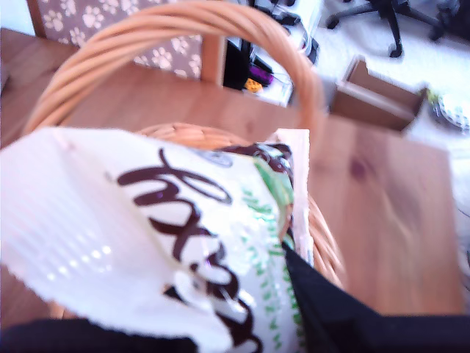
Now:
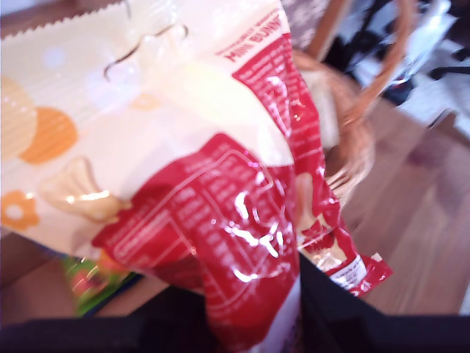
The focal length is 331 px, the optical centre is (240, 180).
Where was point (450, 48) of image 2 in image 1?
out of view
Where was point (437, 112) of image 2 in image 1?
[344, 61]
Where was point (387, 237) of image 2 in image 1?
[365, 286]
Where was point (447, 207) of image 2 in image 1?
[408, 215]
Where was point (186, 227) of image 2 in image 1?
out of view
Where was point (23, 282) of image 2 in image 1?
out of view
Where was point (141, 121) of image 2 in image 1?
out of view
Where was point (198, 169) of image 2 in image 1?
out of view
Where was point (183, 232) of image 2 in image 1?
out of view
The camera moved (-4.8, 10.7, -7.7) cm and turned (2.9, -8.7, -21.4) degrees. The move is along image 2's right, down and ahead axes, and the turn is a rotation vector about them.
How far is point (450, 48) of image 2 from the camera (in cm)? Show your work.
Match in image 1: out of view, so can't triangulate
Depth: about 228.0 cm
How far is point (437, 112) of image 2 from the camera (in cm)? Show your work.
Match in image 1: (344, 61)
Lens distortion: small
With the camera's turn undone = (344, 61) rotated by (-2.9, 8.7, 21.4) degrees = (436, 130)
Shift in y = 130 - 112 = 18 px
Pixels from centre = 130 - 180 = -50 px
Depth = (focal length * move down - pixels from centre * move ahead) / shift = (331 * 10.7 - (-50) * (-7.7)) / 18 = (3541.7 - 385) / 18 = 3156.7 / 18 = 175.4 cm
